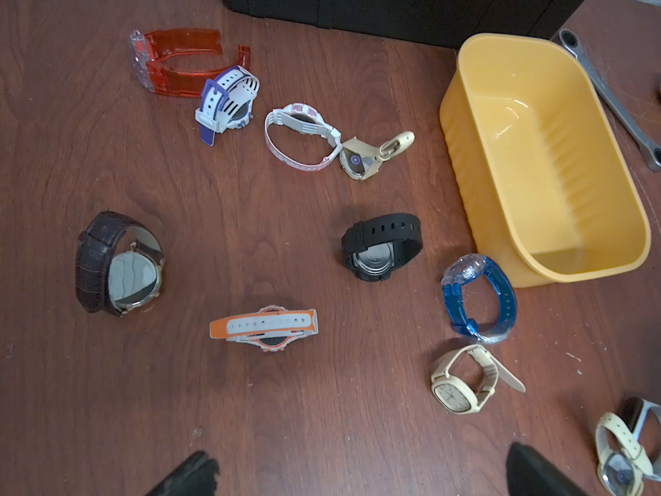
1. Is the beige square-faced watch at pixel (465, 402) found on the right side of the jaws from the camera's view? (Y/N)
Y
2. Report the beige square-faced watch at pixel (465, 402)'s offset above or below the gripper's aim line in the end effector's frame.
down by 0.109 m
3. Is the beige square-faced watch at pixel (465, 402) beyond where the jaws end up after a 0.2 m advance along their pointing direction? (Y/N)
N
